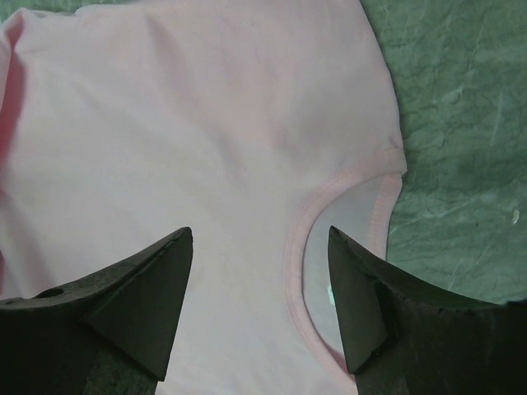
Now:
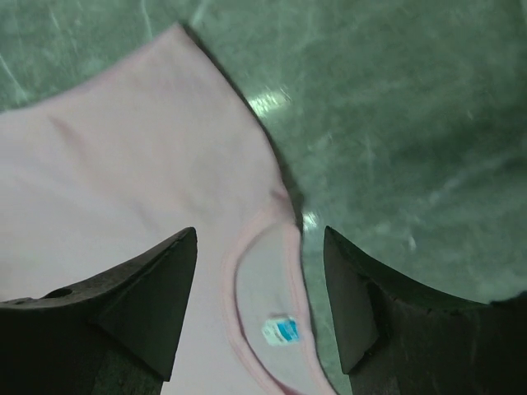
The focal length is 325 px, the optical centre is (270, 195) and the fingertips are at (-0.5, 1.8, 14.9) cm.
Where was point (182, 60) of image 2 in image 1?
out of view
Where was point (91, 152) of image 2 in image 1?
[183, 69]
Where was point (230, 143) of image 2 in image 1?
[348, 82]
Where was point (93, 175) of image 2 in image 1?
[177, 96]
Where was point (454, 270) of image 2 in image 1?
out of view
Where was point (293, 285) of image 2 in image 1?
[374, 244]
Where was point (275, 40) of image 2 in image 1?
out of view
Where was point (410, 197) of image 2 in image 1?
out of view
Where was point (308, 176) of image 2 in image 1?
[424, 130]
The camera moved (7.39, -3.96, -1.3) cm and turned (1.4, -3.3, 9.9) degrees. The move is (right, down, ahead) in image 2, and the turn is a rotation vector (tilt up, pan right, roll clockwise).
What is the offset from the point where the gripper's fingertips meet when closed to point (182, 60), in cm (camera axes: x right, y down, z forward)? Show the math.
Same point in image 1: out of view, so can't triangulate
Depth ≈ 20.7 cm
Right of the camera = (x − centre x) × depth ÷ focal length = (182 − 270) × 20.7 ÷ 325 = -5.6 cm
Down from the camera = (y − centre y) × depth ÷ focal length = (60 − 195) × 20.7 ÷ 325 = -8.6 cm
From the fingertips = (right, down, depth) − fingertips = (-5.6, -8.6, 20.7) − (-0.5, 1.8, 14.9) = (-5.1, -10.4, 5.8) cm
Is that point where the fingertips would close? no
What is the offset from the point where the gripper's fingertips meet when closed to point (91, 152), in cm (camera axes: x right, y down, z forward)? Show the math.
Same point in image 1: (183, 69)
Lens distortion: small
With the camera's turn undone = (183, 69) rotated by (-1.4, 3.3, -9.9) degrees = (184, 95)
Disparity in x = 184 − 91 = 93 px
Pixels from centre = 184 − 270 = -86 px
Depth = (focal length × move right − pixels from centre × move ahead) ÷ disparity = (325 × 7.39 − (-86) × (-1.3)) ÷ 93 = (2401.75 − 111.8) ÷ 93 = 2289.95 ÷ 93 = 24.6 cm
Right of the camera = (x − centre x) × depth ÷ focal length = (91 − 270) × 24.6 ÷ 325 = -13.5 cm
Down from the camera = (y − centre y) × depth ÷ focal length = (152 − 195) × 24.6 ÷ 325 = -3.3 cm
From the fingertips = (right, down, depth) − fingertips = (-13.5, -3.3, 24.6) − (-0.5, 1.8, 14.9) = (-13.0, -5.1, 9.7) cm
Is that point where the fingertips would close? no
